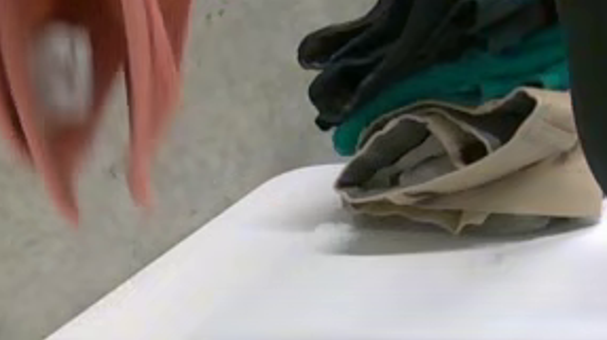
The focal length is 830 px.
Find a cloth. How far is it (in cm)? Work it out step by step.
Pixel: (436, 163)
Endpoints: (461, 108), (472, 225)
Size in pixels = sqrt((472 - 461)^2 + (225 - 108)^2) = 118 px
Actual size ≈ 9.0 cm
Depth = focal length * actual size / size in pixels = 830 * 9.0 / 118 = 63.3 cm
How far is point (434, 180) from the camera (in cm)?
61.3
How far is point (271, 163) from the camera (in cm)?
102.5
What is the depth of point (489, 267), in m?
0.586
